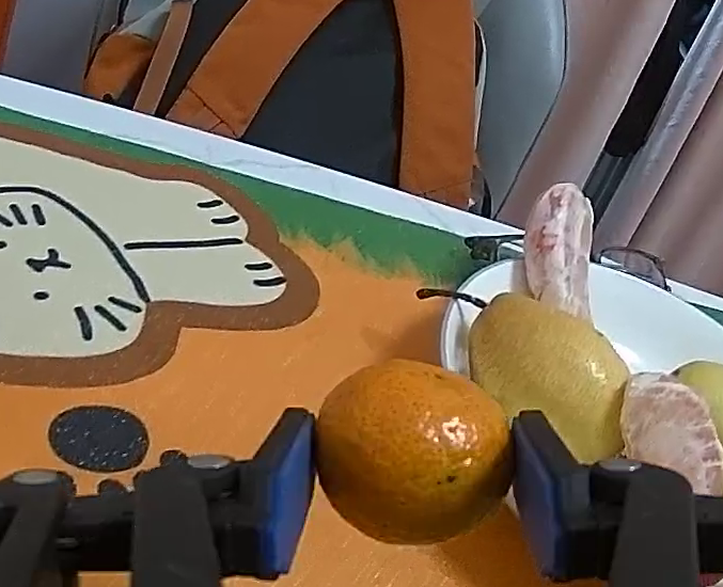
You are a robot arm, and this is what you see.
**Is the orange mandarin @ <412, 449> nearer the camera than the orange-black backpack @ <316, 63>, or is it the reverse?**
the orange mandarin

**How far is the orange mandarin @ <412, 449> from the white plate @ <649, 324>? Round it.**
31 cm

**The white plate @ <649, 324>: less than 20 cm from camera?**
no

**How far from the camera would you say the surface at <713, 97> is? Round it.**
154 cm

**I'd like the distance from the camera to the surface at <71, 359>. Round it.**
30 cm

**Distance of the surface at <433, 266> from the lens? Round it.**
44 cm

